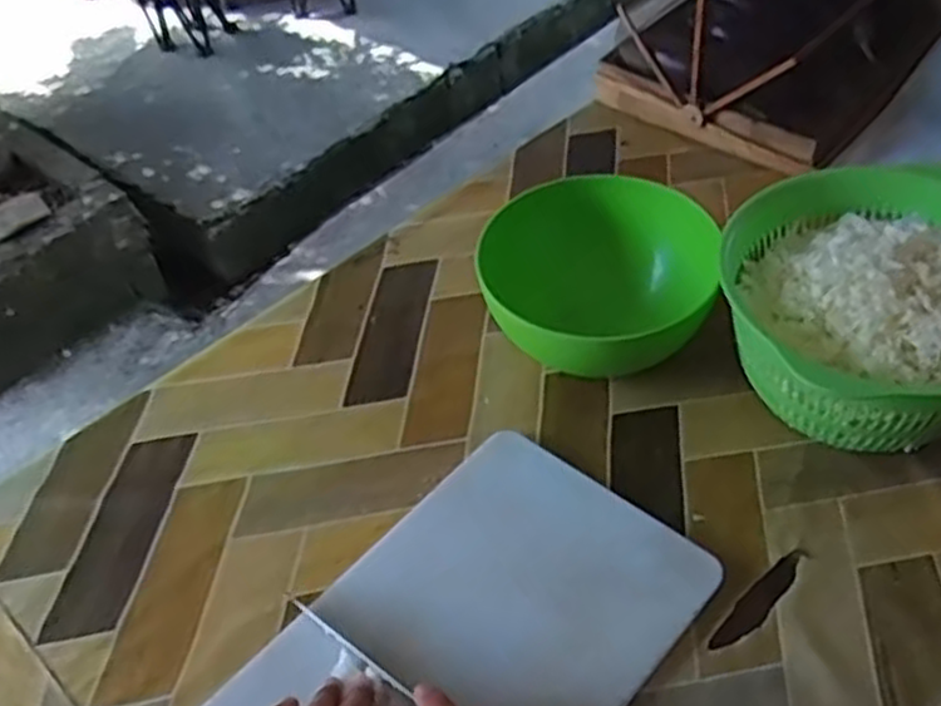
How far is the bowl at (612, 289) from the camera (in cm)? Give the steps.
Edges: (476, 275), (720, 275)
Physical span ≈ 19.3 cm
Span in the image = 720 - 476 = 244 px
Focal length ≈ 860 px
Distance = focal length · physical span / span in the image = 860 · 19.3 / 244 = 68.0 cm
